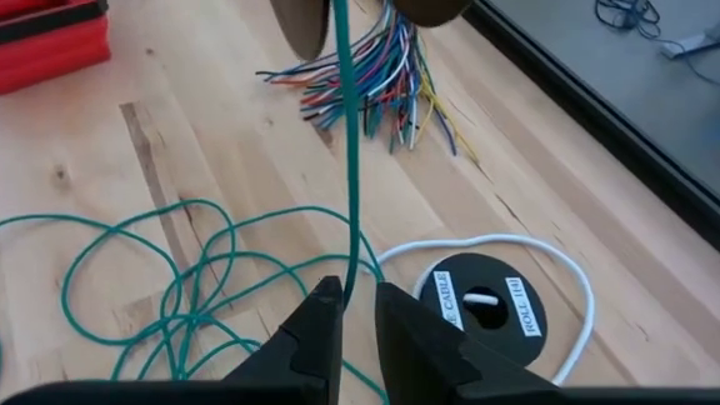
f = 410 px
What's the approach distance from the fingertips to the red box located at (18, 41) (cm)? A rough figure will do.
About 21 cm
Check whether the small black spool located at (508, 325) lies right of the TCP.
Yes
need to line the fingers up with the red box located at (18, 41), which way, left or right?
Left
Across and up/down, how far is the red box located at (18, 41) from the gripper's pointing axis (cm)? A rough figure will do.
22 cm to the left; 8 cm up
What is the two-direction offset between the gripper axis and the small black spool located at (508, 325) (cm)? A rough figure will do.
9 cm to the right; 7 cm down
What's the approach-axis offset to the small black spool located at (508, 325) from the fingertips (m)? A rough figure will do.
About 0.09 m
